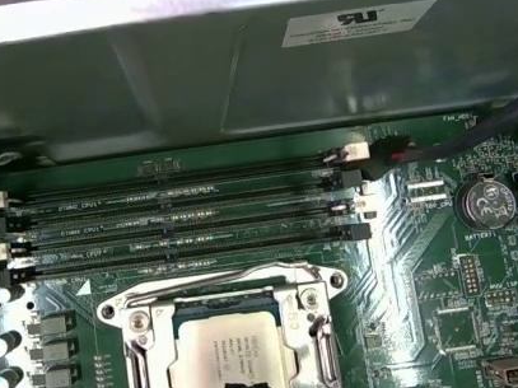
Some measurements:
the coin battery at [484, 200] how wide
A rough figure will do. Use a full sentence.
From the image, the width of the coin battery at [484, 200] is estimated at 2 cm.
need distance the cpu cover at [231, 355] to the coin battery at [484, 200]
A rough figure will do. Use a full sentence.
The distance of the cpu cover at [231, 355] from the coin battery at [484, 200] is about 12 cm.
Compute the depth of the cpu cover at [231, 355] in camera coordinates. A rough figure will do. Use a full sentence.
Measured from the camera, the cpu cover at [231, 355] is 20 cm away.
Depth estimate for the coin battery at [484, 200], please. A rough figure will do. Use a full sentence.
The range from the camera to the coin battery at [484, 200] is 20 cm.
